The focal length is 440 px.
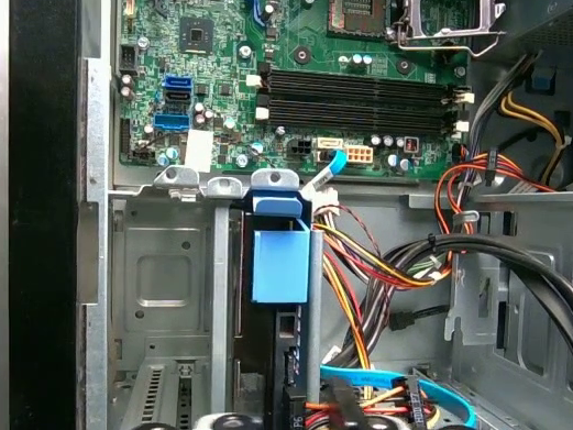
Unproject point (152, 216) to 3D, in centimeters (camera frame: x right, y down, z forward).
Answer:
(-9.3, 0.1, 29.6)

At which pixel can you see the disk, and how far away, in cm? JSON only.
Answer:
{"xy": [282, 264], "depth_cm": 15.7}

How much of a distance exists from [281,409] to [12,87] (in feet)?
0.462

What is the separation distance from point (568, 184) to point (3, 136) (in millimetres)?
417

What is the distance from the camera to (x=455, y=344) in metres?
0.332

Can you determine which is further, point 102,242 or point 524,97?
point 524,97

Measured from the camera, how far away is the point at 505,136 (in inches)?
13.63

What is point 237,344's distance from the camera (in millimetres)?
159

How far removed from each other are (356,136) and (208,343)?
18.0 cm

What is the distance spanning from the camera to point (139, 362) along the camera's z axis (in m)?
0.294

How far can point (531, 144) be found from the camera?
35.2cm

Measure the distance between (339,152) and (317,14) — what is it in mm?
109

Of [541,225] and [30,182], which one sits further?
[541,225]

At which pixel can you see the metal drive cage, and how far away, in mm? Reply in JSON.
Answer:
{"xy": [162, 287], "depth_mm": 299}

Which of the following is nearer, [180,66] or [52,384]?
[52,384]

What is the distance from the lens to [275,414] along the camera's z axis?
0.530 ft

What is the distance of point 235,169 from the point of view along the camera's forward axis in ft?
0.960

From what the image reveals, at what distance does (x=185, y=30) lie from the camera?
283 millimetres

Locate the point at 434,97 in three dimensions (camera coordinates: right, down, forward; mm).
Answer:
(105, -84, 316)
